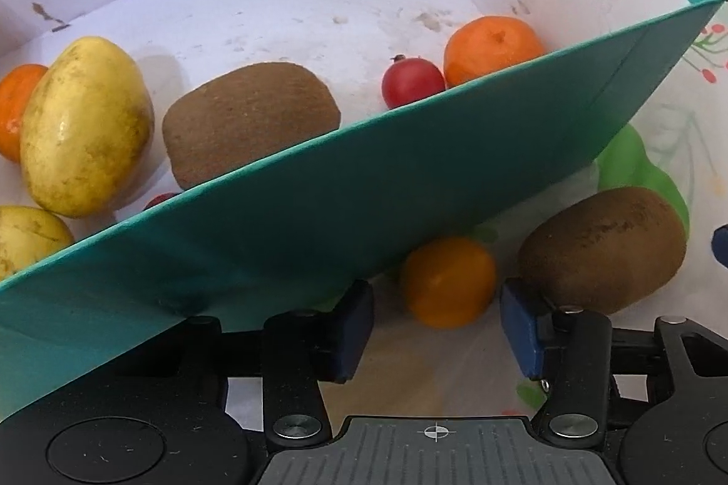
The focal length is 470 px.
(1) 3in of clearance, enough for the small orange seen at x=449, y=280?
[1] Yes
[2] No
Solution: 1
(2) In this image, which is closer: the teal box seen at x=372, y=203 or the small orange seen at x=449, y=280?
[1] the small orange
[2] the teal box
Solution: 2
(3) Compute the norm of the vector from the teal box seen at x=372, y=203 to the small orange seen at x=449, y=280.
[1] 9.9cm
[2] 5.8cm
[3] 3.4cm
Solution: 2
